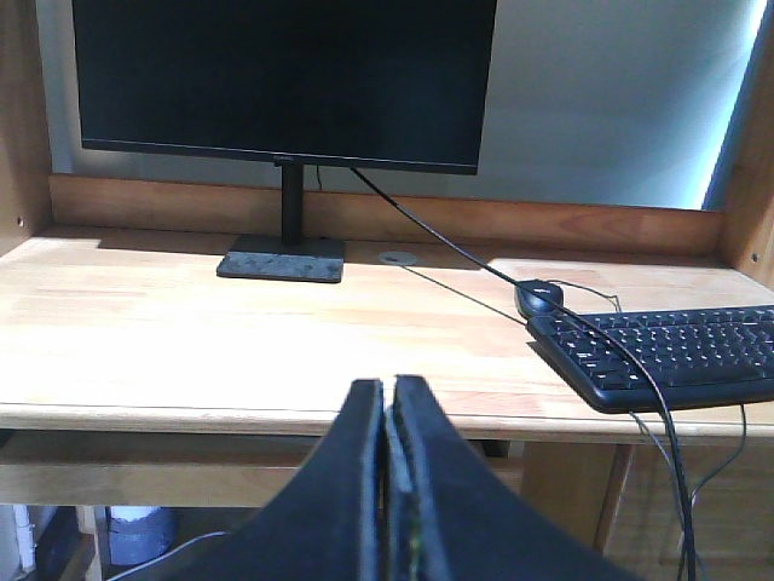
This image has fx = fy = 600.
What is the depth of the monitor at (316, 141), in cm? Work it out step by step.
Actual size ≈ 55.3 cm
Edge pixels: (81, 141), (480, 141)
Size in the image = 480 − 81 = 399 px
Distance = focal length × actual size / size in the image = 600 × 55.3 / 399 = 83.2 cm
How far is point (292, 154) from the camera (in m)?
0.842
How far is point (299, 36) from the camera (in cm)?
78.7
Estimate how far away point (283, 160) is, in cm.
84.5
